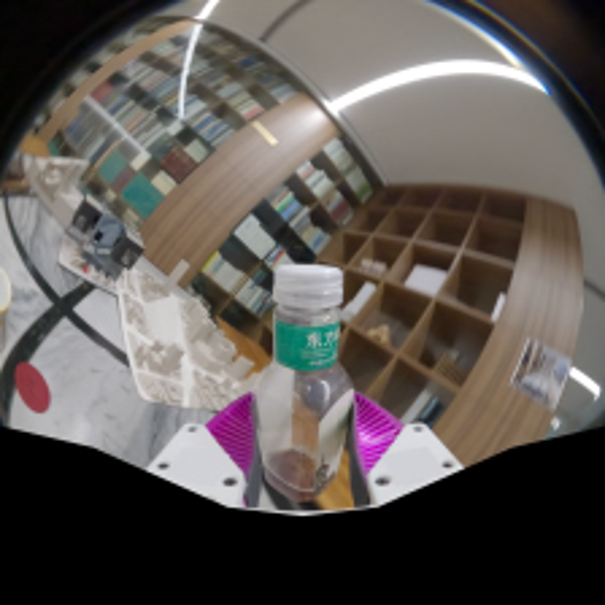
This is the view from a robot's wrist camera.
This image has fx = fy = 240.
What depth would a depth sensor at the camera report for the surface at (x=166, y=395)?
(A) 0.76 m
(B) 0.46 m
B
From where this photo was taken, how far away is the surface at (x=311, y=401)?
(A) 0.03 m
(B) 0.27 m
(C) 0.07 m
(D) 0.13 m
D
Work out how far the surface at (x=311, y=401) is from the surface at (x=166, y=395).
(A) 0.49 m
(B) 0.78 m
A
